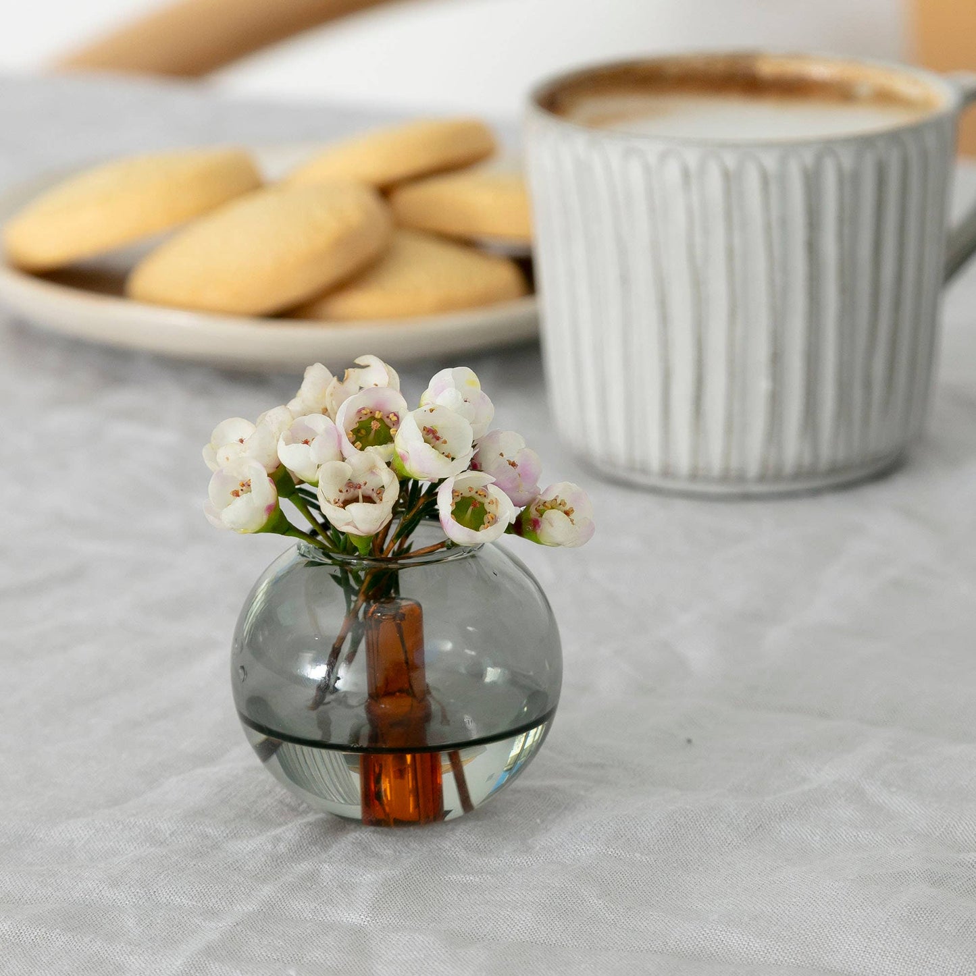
Question: Let's figure out how wide the small bouquet of flowers at column 371, row 562 is. Give it in centimetres.
Answer: 7.7 cm.

Question: Which one is closer to the lens, the small bouquet of flowers at column 371, row 562 or the pale golden cookie at column 267, row 250, in this image?
Answer: The small bouquet of flowers.

Question: How long is the pale golden cookie at column 267, row 250, as best you can tell in centimetres?
Answer: 7.0 cm.

Question: Does the round glass vase at column 398, row 680 measure wider than 10 cm across? Reply YES or NO.
Answer: NO.

Question: The amber glass stem in vase at column 398, row 720 length in centimetres?
Answer: 3.7 cm.

Question: Next, the distance between the amber glass stem in vase at column 398, row 720 and the pale golden cookie at column 267, row 250. Give it in centimetres.
Answer: 21.5 cm.

